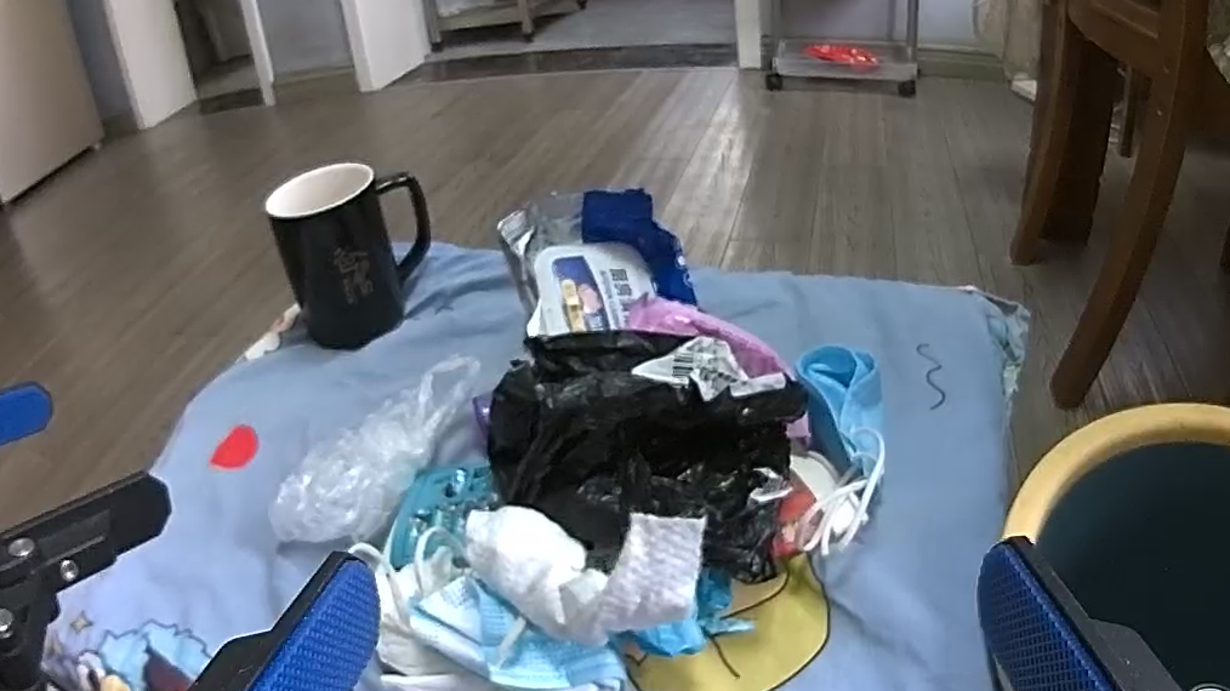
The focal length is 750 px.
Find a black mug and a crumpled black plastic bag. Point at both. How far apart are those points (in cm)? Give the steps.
Black mug: at (346, 262), depth: about 46.7 cm
Crumpled black plastic bag: at (633, 441), depth: about 30.4 cm
Offset in the image plane: about 22.8 cm
Depth offset = 46.7 - 30.4 = 16.3 cm
Distance = sqrt(offset in the image plane^2 + depth offset^2) = sqrt(22.8^2 + 16.3^2) = 28.0 cm
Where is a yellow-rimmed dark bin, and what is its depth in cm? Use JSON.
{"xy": [1228, 599], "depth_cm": 35.6}
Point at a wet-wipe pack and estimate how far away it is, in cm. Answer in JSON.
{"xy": [590, 284], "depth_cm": 39.9}
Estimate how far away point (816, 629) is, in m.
0.306
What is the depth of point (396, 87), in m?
2.023
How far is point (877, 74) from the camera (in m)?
1.568
